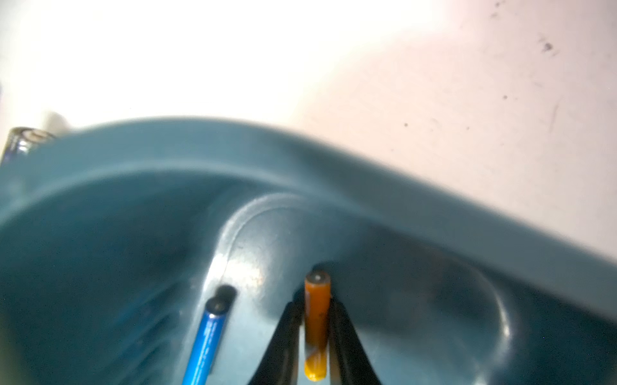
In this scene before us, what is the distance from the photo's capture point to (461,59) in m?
0.08

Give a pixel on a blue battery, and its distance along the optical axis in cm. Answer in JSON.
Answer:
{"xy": [206, 340], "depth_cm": 9.1}

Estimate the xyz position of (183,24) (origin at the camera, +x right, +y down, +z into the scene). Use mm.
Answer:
(-45, -56, 77)

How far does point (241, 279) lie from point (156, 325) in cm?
4.0

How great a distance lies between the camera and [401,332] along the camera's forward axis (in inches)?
3.61

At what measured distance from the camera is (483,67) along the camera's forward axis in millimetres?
76

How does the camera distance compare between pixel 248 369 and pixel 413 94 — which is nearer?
pixel 413 94

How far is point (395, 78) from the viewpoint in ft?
0.26

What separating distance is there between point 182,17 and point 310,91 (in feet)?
0.17

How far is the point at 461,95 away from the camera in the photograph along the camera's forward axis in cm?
7.8

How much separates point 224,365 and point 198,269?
45 millimetres

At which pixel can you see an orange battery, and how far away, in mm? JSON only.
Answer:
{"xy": [317, 329], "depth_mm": 87}

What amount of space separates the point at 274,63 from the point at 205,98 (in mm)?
28

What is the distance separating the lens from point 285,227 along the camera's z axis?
0.09 m

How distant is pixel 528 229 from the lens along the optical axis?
84 mm

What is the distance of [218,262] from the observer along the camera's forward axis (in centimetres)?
9.2

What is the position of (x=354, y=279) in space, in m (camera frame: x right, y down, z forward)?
(0.019, 0.033, 0.089)
